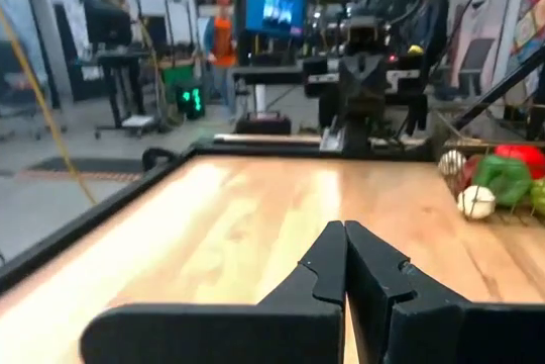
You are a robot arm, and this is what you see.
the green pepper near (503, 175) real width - 0.076 m
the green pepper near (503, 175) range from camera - 0.470 m
